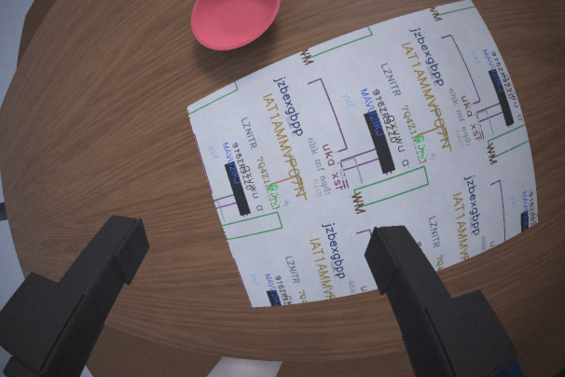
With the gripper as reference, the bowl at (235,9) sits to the left.
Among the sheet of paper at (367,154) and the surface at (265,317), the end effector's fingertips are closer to the sheet of paper.
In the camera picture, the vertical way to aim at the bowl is up.
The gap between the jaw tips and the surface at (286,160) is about 4.7in.
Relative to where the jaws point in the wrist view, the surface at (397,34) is 3.7in up.
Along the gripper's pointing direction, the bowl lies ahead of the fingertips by 6.9in.
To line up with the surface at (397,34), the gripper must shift right.
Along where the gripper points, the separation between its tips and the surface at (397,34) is 4.8in.
